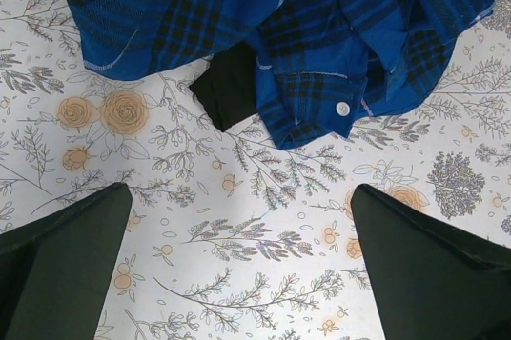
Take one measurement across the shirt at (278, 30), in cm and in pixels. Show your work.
Real size ≈ 20.5 cm
Opposite edges: (80, 30), (462, 30)
Size in the image = 462 − 80 = 382 px
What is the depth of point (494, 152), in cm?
35.8
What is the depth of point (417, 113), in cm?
35.2
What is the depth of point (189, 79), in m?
0.33
